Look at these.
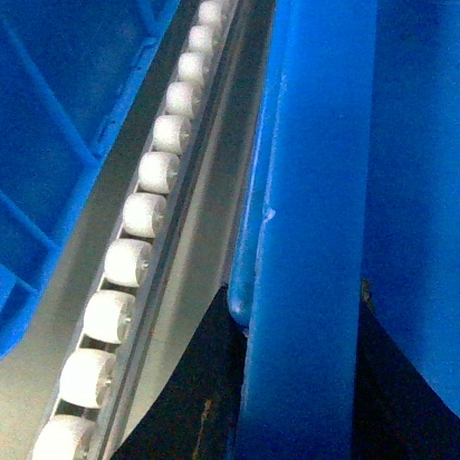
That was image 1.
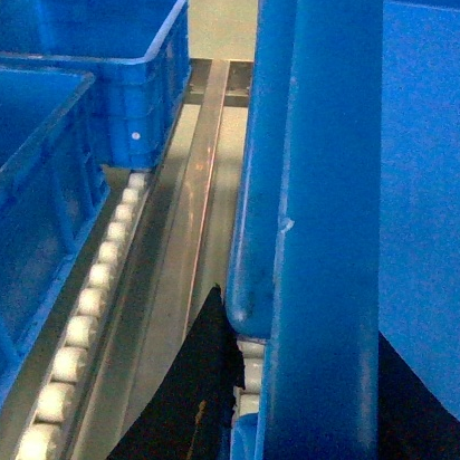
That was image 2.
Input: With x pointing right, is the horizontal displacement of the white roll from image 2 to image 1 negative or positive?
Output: Positive.
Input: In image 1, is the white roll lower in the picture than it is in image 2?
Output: No.
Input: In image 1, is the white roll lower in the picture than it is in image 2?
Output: No.
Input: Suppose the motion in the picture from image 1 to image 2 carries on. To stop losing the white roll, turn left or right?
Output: Left.
